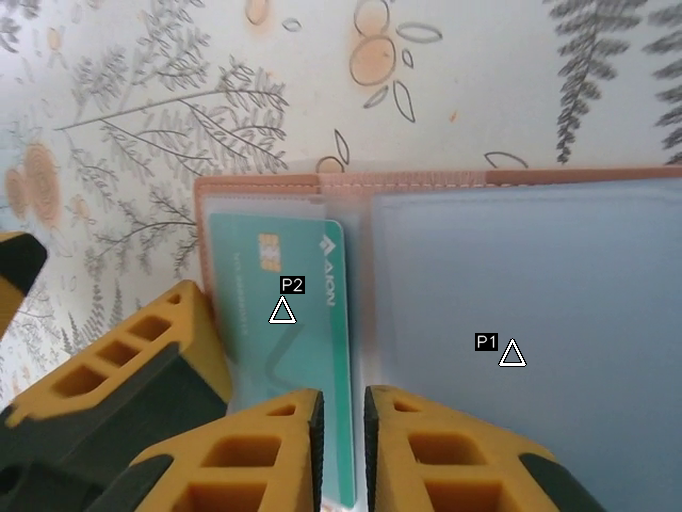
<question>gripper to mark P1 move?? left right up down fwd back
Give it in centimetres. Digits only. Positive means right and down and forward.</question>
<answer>3.7, -1.2, 0.4</answer>
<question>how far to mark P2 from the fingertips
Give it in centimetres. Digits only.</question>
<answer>4.4</answer>
